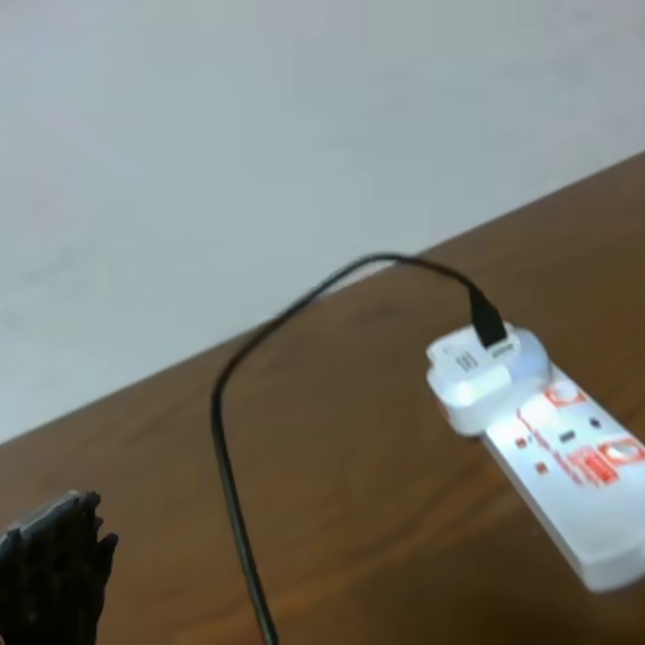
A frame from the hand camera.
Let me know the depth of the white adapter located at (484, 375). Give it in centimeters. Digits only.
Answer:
32.9
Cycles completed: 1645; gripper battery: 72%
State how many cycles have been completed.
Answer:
1645 cycles have been completed.
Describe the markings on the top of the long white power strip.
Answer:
Red-orange printed markings
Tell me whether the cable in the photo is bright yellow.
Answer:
No, the cable is black.
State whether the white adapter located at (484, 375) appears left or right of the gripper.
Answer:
right
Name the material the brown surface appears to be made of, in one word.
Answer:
Wood
